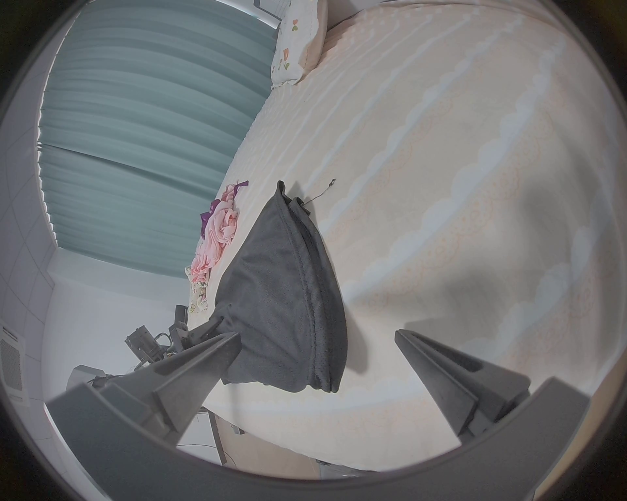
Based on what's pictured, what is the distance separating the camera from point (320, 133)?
0.225 meters

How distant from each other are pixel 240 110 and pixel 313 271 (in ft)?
5.271

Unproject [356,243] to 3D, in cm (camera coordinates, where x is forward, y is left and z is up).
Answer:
(13.8, -3.6, 0.6)

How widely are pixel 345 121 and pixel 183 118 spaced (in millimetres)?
1610

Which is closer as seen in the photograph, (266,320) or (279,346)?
(279,346)

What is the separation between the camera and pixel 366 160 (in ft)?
0.484

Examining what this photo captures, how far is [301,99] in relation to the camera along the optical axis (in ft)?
1.082

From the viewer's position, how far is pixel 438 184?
9.3cm

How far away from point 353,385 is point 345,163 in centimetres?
20.7

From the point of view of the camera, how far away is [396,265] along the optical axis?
0.351ft

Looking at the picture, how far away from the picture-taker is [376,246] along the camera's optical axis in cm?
12.3

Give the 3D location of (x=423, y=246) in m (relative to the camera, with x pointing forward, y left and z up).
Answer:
(0.096, -0.070, 0.003)

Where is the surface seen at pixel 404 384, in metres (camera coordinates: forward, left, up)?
(0.081, -0.057, -0.083)

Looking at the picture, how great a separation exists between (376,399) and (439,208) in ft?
0.443

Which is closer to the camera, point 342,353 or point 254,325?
point 342,353

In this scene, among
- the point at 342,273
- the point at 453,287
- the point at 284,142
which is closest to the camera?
the point at 453,287

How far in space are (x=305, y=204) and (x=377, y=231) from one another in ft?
0.366

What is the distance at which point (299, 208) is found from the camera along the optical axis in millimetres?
194

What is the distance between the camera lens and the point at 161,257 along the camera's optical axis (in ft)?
6.333

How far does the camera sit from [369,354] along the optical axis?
0.105 meters

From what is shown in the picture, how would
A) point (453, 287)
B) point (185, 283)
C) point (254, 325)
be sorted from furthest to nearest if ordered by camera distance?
point (185, 283)
point (254, 325)
point (453, 287)

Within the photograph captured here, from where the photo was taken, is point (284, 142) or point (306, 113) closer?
point (306, 113)

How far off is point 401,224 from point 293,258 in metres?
0.106
